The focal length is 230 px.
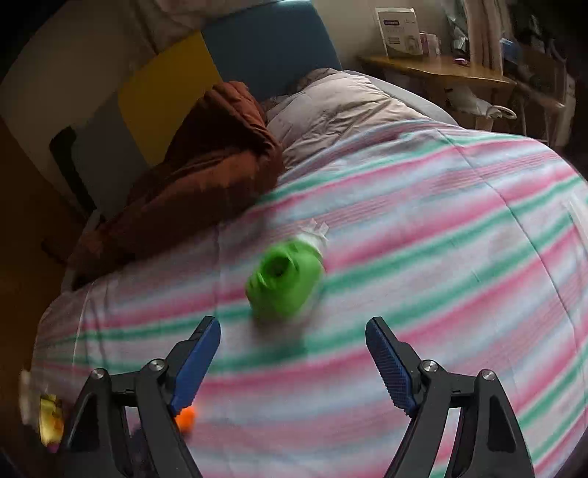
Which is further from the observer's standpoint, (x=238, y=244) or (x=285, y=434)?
(x=238, y=244)

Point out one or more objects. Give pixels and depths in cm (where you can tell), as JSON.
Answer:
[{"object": "wooden side table", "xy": [441, 74]}, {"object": "pale grey pillow", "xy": [338, 107], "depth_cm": 33.4}]

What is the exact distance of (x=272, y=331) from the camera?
0.586 feet

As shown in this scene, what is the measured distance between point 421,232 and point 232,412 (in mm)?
225

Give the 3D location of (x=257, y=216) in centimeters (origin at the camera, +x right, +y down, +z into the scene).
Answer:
(-4.1, -4.7, 25.6)

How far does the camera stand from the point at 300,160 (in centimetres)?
35.5

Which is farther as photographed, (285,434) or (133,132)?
(133,132)

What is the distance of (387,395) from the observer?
12.5 cm

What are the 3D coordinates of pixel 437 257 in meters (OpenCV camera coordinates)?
(0.124, 0.000, 0.164)

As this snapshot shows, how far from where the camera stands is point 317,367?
152 mm

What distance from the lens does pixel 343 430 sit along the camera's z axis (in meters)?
0.120

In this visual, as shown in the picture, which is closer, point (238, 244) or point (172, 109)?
point (238, 244)

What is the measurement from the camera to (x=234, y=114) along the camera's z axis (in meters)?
0.246

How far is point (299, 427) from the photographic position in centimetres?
12.9

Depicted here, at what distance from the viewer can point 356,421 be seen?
0.121m

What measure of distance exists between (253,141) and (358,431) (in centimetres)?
28.9

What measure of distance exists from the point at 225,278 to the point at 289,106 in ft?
1.331

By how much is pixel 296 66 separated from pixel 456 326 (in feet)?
2.509
